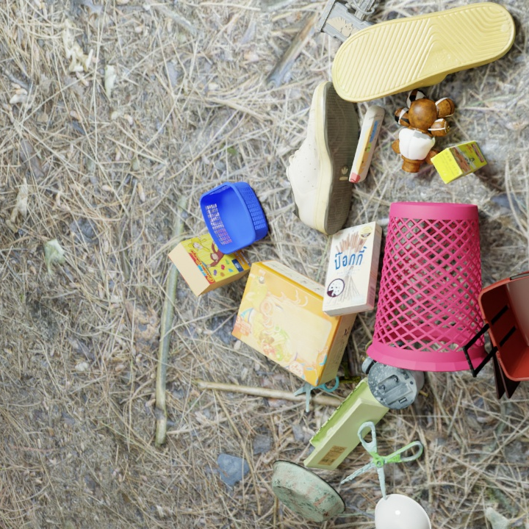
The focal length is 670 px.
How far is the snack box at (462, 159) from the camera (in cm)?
93.6
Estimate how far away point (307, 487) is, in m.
1.22
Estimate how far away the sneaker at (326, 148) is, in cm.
108.0
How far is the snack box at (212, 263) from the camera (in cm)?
119.4
